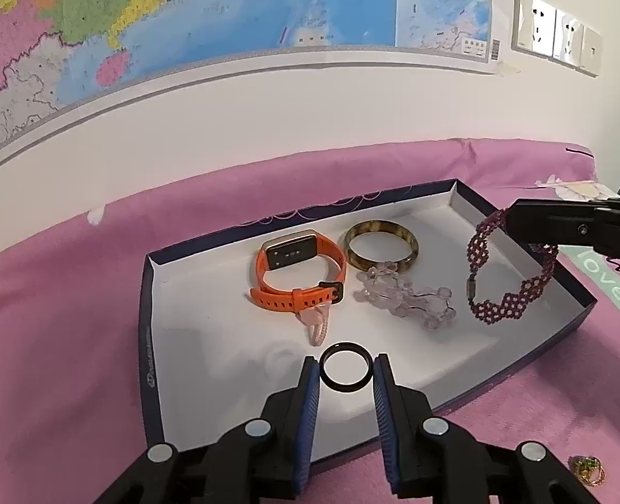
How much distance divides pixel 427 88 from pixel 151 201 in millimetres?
320

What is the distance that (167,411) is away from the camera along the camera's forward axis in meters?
0.15

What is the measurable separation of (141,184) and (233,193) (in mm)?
99

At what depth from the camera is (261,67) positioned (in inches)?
10.60

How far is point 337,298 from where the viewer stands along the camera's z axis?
0.725 ft

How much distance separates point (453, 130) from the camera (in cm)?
36.2

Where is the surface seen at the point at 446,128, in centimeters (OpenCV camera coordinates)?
(16.5, -15.8, 35.9)

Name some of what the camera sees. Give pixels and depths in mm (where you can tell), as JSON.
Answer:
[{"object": "clear bead bracelet", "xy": [405, 299]}, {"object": "maroon beaded bracelet", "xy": [505, 275]}, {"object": "white floor", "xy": [214, 323], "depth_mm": 214}, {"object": "black ring", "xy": [345, 368]}, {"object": "orange watch band", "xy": [299, 273]}, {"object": "tortoiseshell bangle", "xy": [382, 244]}]

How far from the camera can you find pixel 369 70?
0.30m

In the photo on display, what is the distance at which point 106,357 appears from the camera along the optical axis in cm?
19.9

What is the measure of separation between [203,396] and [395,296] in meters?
0.14

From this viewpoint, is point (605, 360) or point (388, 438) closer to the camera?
point (388, 438)

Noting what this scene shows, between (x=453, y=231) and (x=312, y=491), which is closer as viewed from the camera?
(x=312, y=491)

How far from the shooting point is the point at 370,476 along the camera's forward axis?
132mm

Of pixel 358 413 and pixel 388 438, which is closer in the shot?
pixel 388 438

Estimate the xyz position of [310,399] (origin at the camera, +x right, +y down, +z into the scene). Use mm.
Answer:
(-1, 45, 93)

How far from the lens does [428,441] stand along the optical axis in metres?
0.07

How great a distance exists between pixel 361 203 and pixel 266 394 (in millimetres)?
178
